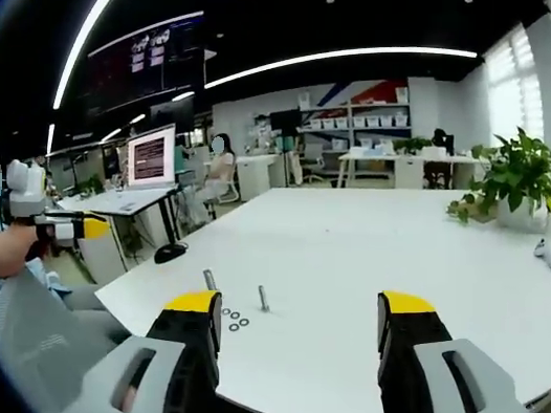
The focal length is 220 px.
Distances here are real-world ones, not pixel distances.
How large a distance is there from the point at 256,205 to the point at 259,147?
433.3 centimetres

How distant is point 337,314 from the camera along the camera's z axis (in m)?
0.360

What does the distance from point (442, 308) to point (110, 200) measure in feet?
3.740

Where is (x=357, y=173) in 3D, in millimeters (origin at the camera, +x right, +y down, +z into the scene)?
(1839, -734, 4675)

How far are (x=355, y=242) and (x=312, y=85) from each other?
5501mm

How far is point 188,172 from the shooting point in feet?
7.804

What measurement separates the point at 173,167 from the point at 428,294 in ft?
2.909

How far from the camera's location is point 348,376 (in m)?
0.229

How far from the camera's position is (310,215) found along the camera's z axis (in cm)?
88.5

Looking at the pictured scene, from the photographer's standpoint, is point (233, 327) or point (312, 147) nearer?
point (233, 327)

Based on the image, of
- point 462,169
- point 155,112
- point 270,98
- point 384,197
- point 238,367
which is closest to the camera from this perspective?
point 238,367

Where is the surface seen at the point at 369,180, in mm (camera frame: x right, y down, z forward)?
(1972, -533, 4345)

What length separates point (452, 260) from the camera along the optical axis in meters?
0.420

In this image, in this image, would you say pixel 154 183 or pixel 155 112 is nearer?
pixel 154 183

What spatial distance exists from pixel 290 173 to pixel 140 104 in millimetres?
4025

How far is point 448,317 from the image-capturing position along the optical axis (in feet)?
0.881

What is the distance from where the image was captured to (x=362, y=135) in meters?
4.736

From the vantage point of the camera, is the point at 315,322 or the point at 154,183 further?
the point at 154,183

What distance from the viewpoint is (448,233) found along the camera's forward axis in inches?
21.70

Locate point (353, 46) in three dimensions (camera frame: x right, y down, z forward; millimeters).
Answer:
(1403, -2953, 3111)

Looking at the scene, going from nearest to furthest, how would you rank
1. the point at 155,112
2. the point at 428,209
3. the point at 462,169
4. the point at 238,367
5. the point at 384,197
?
the point at 238,367 < the point at 428,209 < the point at 384,197 < the point at 155,112 < the point at 462,169

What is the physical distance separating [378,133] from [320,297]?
5068mm

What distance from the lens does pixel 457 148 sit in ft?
11.939
